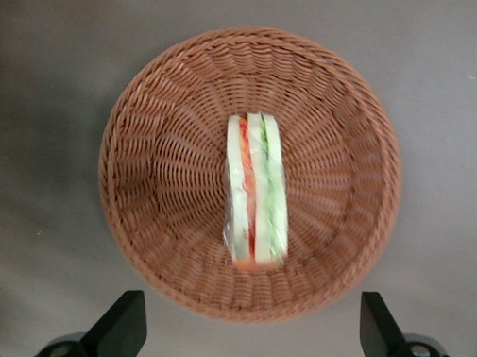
the basket real width:
29 centimetres
the basket @ (149, 151) distance from the sandwich @ (255, 191):
14 centimetres
greater camera distance (the basket, the sandwich):
the basket
